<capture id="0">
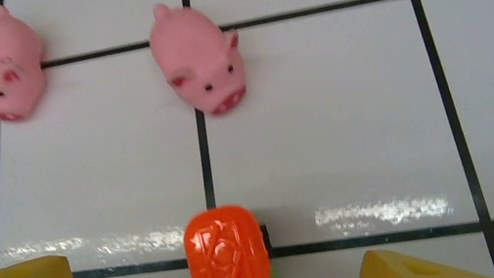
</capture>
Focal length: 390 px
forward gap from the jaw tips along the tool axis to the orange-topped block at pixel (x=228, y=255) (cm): 2
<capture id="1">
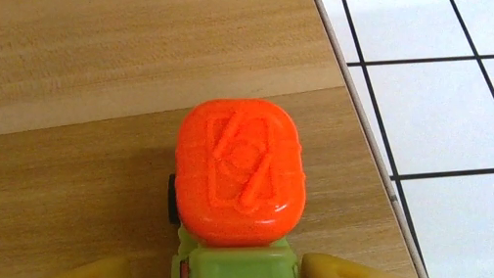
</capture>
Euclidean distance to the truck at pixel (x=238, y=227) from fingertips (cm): 3
